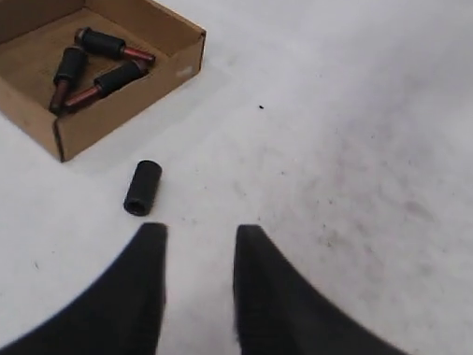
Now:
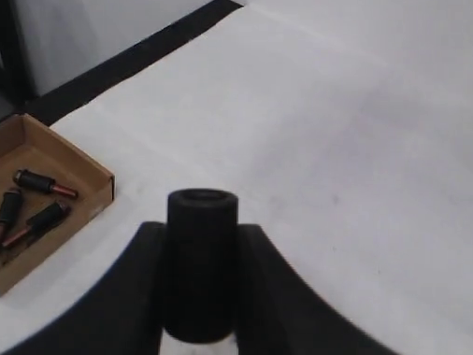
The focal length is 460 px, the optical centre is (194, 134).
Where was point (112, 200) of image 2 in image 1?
[199, 69]
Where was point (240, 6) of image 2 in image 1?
out of view
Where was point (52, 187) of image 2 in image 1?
[123, 50]
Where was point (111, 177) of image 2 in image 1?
[202, 33]
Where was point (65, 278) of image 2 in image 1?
[149, 147]
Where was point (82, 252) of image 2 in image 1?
[167, 121]
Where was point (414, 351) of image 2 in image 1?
out of view
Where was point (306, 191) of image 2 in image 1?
[443, 73]
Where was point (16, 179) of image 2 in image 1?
[78, 39]
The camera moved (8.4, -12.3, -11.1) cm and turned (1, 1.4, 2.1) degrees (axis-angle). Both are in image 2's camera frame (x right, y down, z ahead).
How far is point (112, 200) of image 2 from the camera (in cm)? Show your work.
In image 1: (199, 69)
Lens distortion: small
Without the rotation = (199, 69) rotated by (-1, -1.4, -2.1) degrees = (186, 77)
Disparity in y = 77 - 200 = -123 px
Pixels from centre = 77 - 134 = -57 px
Depth = (focal length · move down - pixels from centre · move ahead) / disparity = (460 · (-12.3) - (-57) · (-11.1)) / (-123) = (-5658 - 632.7) / (-123) = -6290.7 / (-123) = 51.1 cm
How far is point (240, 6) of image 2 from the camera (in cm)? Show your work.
In image 1: out of view, so can't triangulate
Depth by eye ≈ 85.5 cm
